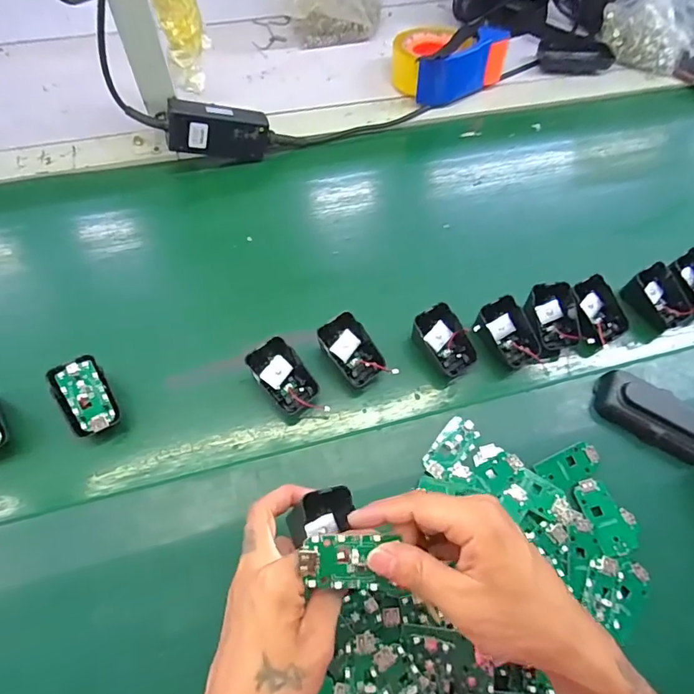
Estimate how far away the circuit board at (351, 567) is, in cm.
28.3
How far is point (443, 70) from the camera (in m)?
0.62
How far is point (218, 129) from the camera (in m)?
0.55
